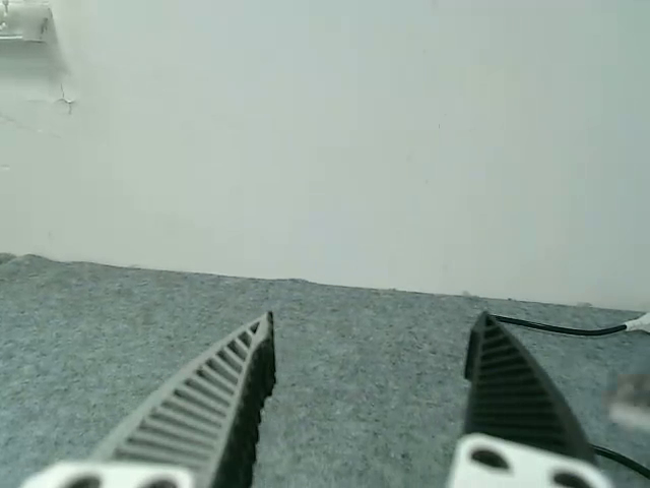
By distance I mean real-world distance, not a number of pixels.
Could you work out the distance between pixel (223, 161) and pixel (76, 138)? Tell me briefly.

About 155 mm, straight-line.

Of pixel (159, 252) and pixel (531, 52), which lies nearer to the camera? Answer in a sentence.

It's pixel (531, 52).

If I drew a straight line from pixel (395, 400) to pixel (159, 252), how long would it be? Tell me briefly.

Estimated: 313 mm.

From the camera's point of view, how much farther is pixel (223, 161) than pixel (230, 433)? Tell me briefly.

385 mm more distance.

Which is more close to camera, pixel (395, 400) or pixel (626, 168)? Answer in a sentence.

Pretty sure it's pixel (395, 400).

